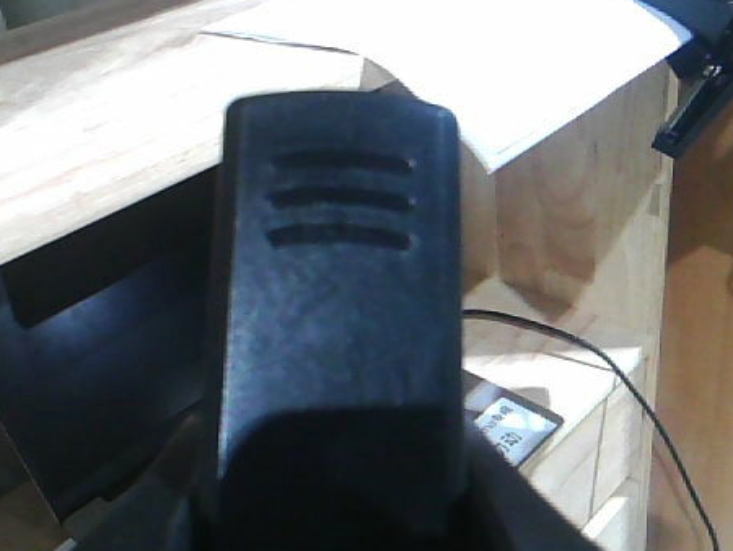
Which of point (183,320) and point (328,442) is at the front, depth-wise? point (328,442)
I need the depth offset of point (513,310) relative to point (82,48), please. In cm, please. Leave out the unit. 31.1
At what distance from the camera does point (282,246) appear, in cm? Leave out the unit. 10.2
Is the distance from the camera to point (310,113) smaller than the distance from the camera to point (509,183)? yes
